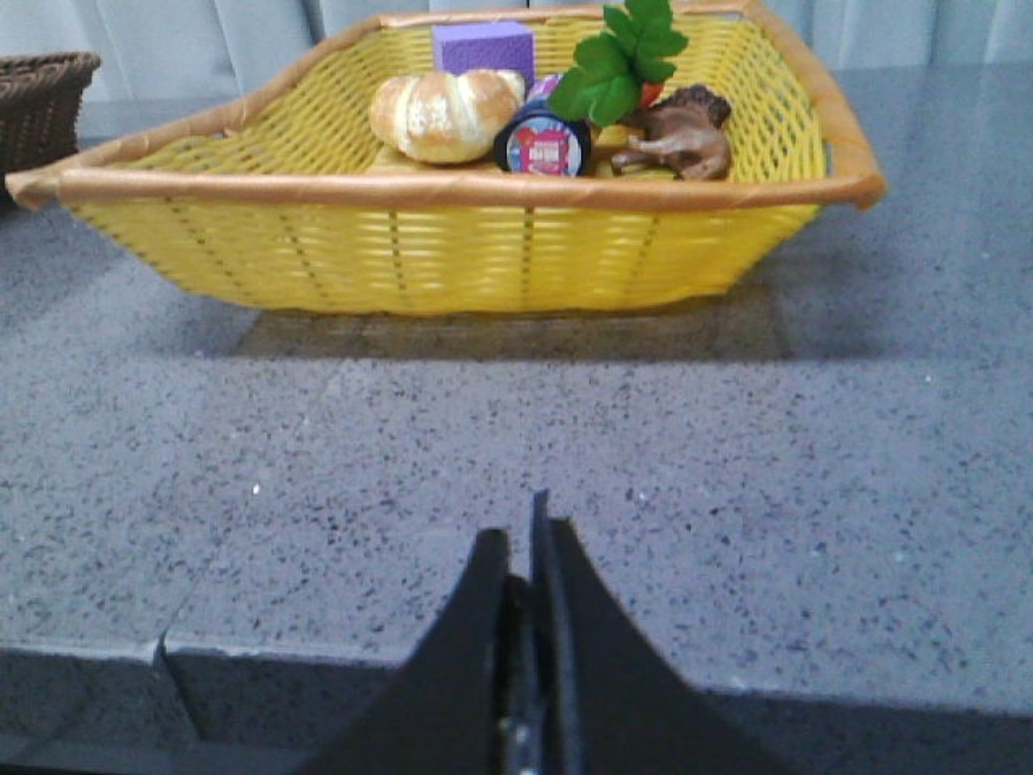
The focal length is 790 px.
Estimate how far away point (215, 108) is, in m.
0.41
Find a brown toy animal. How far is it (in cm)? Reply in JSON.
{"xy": [678, 136], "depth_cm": 42.0}
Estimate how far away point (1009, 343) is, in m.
0.29
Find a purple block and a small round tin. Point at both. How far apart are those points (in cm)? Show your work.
Purple block: pixel (481, 46), depth ≈ 49.5 cm
Small round tin: pixel (547, 146), depth ≈ 41.9 cm
Offset in the image plane ≈ 9.1 cm
Depth offset = 49.5 - 41.9 = 7.6 cm
Distance = sqrt(offset in the image plane^2 + depth offset^2) = sqrt(9.1^2 + 7.6^2) = 11.9 cm
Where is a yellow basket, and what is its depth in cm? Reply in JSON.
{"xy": [470, 242], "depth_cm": 27.2}
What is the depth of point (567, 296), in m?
0.29
